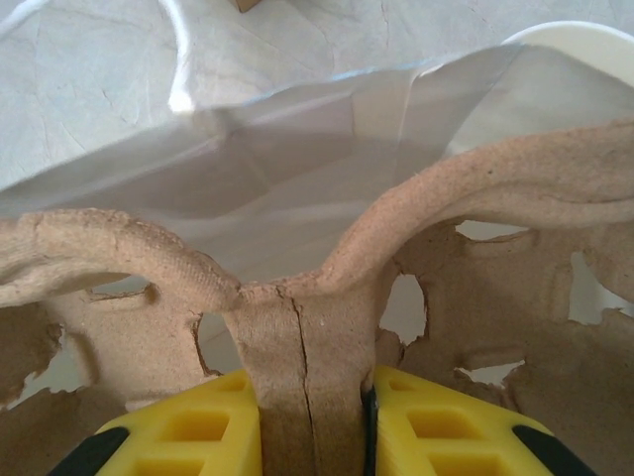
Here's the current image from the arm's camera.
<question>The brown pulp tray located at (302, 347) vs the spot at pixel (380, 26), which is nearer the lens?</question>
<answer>brown pulp tray located at (302, 347)</answer>
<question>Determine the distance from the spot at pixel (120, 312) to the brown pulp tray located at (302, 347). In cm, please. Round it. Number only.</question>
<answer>6</answer>
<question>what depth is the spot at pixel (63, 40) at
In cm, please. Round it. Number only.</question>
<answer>42</answer>
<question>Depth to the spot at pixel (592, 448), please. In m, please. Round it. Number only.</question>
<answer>0.12</answer>
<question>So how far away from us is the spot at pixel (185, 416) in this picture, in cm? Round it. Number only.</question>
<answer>7</answer>
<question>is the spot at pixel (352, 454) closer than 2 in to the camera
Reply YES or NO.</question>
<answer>NO.</answer>
